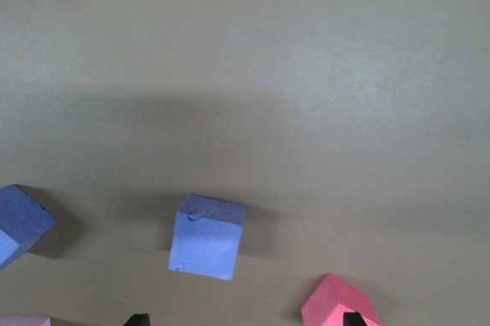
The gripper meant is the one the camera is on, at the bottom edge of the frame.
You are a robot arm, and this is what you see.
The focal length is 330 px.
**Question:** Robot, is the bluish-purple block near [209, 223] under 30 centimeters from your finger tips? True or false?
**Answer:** true

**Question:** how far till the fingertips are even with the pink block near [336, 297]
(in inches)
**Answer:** 6.8 inches

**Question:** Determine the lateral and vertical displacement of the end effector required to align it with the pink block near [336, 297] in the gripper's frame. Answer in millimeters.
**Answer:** 83 millimeters right, 66 millimeters down

